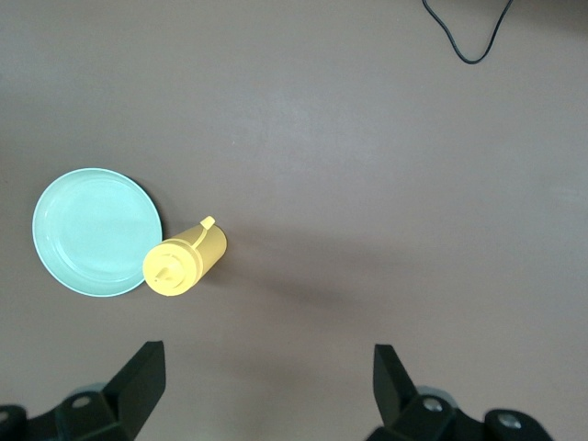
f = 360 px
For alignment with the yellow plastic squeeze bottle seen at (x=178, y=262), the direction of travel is left.
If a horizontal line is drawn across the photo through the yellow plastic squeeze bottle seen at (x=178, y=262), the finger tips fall below it.
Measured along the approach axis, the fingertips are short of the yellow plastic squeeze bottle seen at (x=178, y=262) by 0.230 m.
